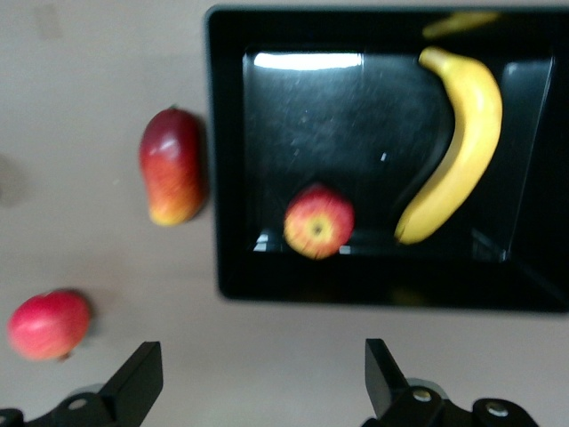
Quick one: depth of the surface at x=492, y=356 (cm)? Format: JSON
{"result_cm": 43.1}
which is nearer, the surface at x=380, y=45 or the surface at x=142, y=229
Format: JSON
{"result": "surface at x=380, y=45"}
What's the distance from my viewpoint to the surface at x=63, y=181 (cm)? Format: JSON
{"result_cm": 39.4}
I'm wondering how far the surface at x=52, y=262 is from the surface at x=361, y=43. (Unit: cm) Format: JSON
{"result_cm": 44.1}
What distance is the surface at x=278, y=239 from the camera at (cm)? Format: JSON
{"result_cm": 40.0}
